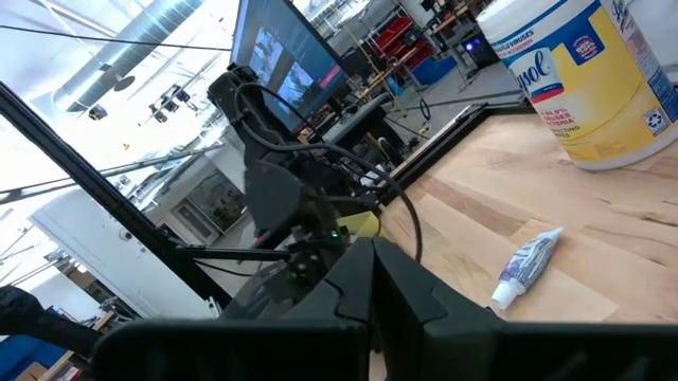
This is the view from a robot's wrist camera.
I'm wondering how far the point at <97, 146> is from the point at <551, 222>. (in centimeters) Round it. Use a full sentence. The distance from the point at <551, 222> to the point at <97, 146> is 488 cm.
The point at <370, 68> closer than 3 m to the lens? No.
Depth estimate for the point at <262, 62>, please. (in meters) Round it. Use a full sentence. The point at <262, 62> appears at a camera distance of 1.30 m.
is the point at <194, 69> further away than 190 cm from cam Yes.
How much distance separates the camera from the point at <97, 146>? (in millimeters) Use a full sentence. The point at <97, 146> lies at roughly 4077 mm from the camera.
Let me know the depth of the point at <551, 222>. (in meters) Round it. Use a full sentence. The point at <551, 222> sits 0.37 m from the camera.
